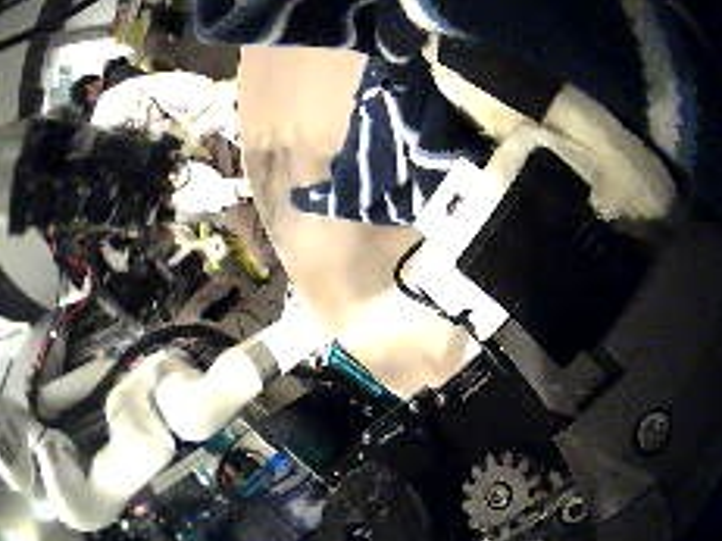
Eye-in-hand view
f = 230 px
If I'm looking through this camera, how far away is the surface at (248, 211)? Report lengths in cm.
That's 73.1 cm.
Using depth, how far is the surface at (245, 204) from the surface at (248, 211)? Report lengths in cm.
Around 2.6 cm.
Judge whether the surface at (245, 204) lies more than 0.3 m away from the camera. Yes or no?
Yes
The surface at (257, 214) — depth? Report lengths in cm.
Roughly 74.5 cm.
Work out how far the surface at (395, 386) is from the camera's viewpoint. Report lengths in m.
The depth is 0.334 m.
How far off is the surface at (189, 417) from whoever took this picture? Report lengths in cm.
25.5 cm from the camera.
